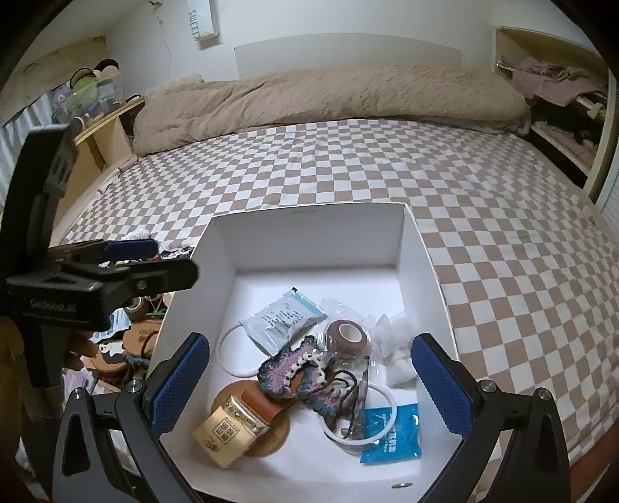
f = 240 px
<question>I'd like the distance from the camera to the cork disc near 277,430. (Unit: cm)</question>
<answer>Approx. 21.5 cm.</answer>
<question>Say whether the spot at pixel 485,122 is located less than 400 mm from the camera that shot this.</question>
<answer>No.</answer>
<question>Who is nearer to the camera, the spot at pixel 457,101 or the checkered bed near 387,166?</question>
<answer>The checkered bed near 387,166.</answer>
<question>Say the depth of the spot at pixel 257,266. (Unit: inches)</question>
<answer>Approx. 14.5 in.</answer>
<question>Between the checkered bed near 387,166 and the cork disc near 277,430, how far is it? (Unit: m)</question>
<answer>Approx. 0.591 m.</answer>
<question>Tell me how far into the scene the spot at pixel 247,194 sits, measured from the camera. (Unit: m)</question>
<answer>Approx. 0.533 m.</answer>
